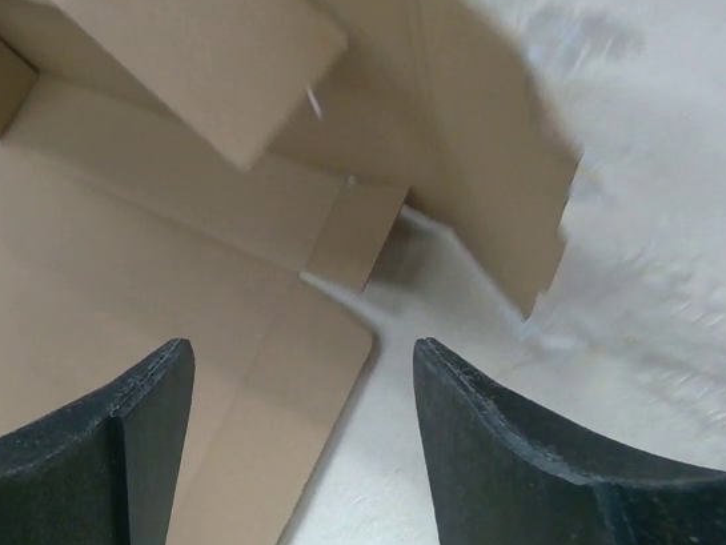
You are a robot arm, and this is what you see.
* **fingertip plane to the thin cardboard near (40, 264):** 0.164 m
* **distance, fingertips to the box near (224, 101):** 0.066 m
* **the thin cardboard near (40, 264) left/right of gripper:** Left
